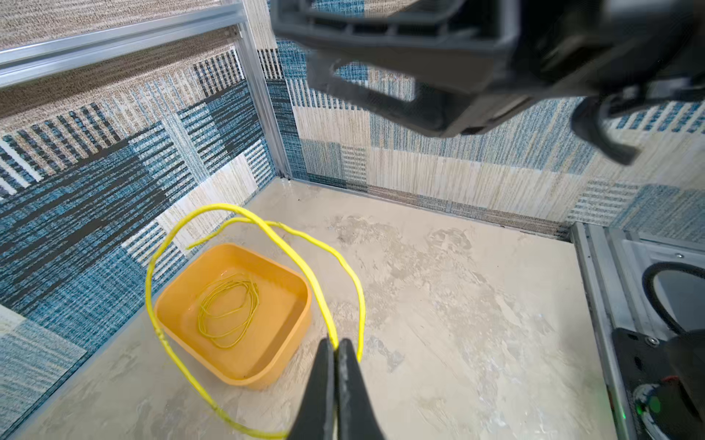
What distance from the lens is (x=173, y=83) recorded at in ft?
1.57

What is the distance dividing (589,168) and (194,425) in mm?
725

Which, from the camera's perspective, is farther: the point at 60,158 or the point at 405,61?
the point at 60,158

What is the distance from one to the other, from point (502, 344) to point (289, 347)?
1.007 ft

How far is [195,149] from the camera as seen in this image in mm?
544

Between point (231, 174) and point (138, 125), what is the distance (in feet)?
0.72

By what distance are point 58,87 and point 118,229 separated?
0.22 m

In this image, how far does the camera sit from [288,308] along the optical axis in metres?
0.43

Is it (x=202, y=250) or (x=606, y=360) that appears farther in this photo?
(x=202, y=250)

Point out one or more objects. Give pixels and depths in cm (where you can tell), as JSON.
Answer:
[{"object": "beige tabletop", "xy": [476, 297], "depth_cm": 41.0}, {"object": "yellow bin", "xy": [274, 365], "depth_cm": 32.1}, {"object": "loose yellow cable", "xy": [318, 305]}]

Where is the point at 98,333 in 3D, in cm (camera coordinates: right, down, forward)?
(-43.6, 20.7, 44.9)

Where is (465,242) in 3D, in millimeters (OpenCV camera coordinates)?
(254, 56, 491)

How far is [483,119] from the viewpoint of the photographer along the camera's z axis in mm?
104

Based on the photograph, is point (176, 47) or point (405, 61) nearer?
point (405, 61)

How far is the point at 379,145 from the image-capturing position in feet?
1.94

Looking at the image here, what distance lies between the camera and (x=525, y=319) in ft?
1.24

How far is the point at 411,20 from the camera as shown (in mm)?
72

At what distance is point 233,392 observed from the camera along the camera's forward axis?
35.6cm
